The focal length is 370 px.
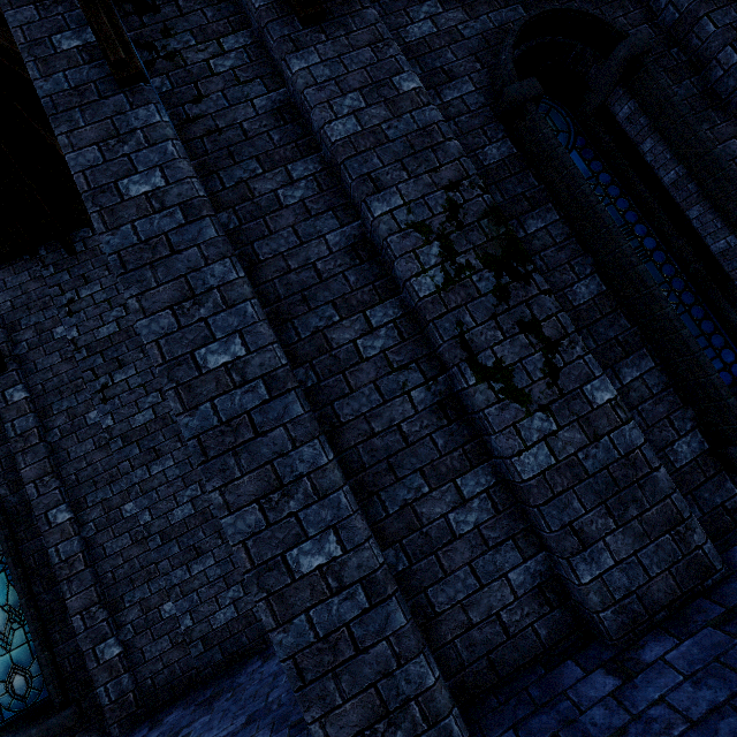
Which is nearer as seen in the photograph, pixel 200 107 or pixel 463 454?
pixel 463 454

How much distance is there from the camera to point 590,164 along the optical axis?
396 cm

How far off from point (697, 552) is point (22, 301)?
346 inches

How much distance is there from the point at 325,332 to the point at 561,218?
2349 mm

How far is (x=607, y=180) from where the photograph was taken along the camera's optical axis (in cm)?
393

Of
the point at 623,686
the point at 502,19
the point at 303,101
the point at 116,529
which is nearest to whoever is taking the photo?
the point at 623,686

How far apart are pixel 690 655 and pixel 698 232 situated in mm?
3525

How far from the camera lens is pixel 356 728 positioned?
7.22ft

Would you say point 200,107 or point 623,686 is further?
point 200,107

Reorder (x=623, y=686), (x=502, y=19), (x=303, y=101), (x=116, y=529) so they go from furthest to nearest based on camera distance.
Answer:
(x=116, y=529) > (x=502, y=19) > (x=303, y=101) > (x=623, y=686)

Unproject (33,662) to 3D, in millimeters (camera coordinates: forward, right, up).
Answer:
(5312, -4823, -4242)

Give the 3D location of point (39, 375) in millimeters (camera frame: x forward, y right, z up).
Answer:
(5668, -5057, -115)

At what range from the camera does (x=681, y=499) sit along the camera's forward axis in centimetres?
260

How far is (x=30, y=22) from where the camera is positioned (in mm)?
3037

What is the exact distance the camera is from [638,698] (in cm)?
202

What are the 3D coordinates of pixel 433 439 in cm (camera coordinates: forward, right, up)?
(285, 50, -55)

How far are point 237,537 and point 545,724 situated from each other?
6.97 ft

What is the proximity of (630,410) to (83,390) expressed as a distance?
23.1ft

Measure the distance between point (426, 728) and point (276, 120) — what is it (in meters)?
4.70

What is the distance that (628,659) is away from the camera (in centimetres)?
227

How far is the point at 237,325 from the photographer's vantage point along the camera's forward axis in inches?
104

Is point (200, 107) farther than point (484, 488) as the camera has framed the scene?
Yes

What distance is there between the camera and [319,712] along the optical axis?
221 cm
